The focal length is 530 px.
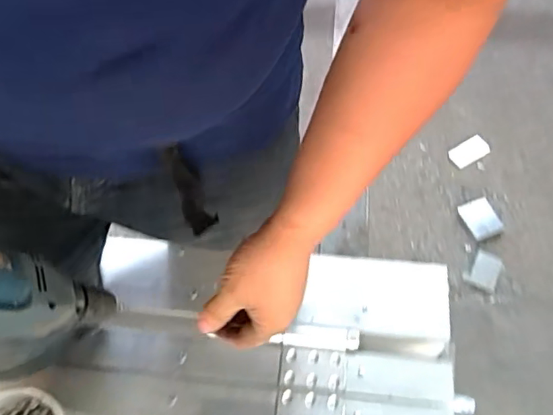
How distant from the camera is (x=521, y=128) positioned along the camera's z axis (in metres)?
1.462

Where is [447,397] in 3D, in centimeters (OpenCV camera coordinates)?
(20.8, 23.0, 64.1)

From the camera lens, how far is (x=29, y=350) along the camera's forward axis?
583 mm

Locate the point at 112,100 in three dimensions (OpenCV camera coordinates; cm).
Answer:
(-10.3, -6.7, 33.1)

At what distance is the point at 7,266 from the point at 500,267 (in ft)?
3.727

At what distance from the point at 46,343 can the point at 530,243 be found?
1136 mm

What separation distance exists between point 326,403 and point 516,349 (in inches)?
28.97

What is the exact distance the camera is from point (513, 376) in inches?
45.50

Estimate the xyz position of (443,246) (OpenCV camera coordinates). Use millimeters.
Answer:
(413, 96, 1305)

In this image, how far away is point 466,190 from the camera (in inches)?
54.07

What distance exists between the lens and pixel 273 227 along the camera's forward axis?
433 millimetres

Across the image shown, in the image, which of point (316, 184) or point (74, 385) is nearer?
point (316, 184)

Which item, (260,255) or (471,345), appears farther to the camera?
(471,345)

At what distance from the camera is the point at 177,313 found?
686 mm

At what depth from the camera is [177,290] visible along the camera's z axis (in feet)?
2.496

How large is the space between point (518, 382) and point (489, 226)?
1.225 ft

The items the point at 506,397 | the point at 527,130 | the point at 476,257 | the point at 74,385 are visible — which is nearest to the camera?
the point at 74,385

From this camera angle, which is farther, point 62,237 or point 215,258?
point 215,258

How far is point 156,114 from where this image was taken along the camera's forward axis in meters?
0.352

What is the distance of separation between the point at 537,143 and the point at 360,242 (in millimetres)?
840

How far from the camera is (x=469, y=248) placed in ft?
4.241

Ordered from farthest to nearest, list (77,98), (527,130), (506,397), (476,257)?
1. (527,130)
2. (476,257)
3. (506,397)
4. (77,98)

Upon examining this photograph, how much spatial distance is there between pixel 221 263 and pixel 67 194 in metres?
0.325
